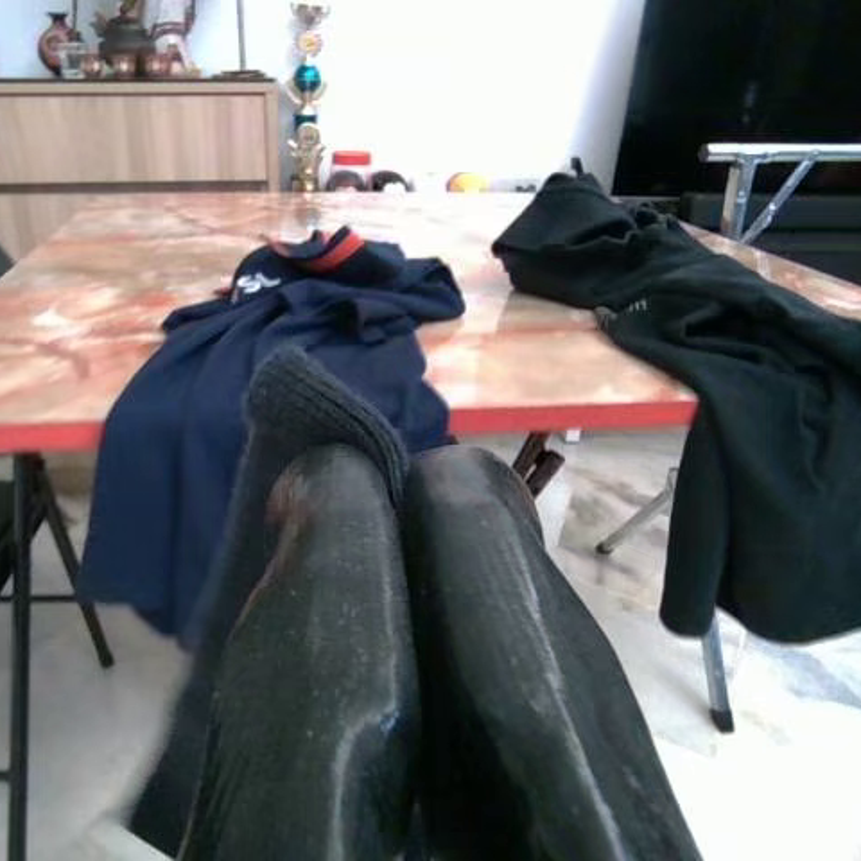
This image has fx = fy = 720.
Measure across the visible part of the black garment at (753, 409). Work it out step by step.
Physical span ≈ 35.9 cm
Endpoints: (664, 215), (853, 628)
Apparent span = √((853 − 664)² + (628 − 215)²) = 454 px
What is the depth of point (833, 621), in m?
0.52
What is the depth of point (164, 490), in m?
0.44
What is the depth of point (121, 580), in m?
0.46
